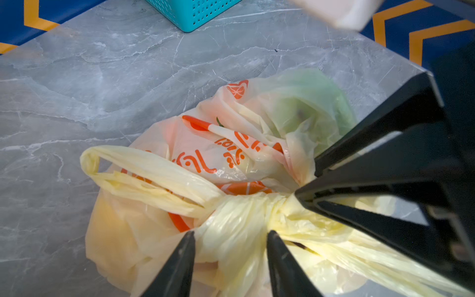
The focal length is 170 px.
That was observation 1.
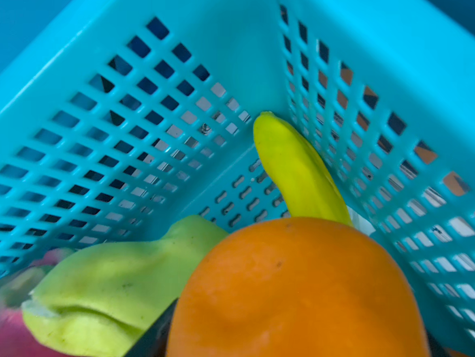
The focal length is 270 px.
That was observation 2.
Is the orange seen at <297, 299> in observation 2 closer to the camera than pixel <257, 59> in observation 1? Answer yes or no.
Yes.

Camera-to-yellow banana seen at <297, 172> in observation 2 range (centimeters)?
About 14 cm.

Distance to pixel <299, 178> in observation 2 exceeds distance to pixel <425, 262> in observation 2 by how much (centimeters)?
About 3 cm.

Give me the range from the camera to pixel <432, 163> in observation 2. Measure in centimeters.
About 7 cm.

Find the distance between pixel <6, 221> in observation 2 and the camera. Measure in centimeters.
About 15 cm.

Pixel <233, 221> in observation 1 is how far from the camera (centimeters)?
About 10 cm.

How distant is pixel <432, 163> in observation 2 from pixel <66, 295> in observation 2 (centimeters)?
About 13 cm.

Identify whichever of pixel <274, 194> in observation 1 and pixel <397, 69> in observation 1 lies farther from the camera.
Pixel <397, 69> in observation 1.

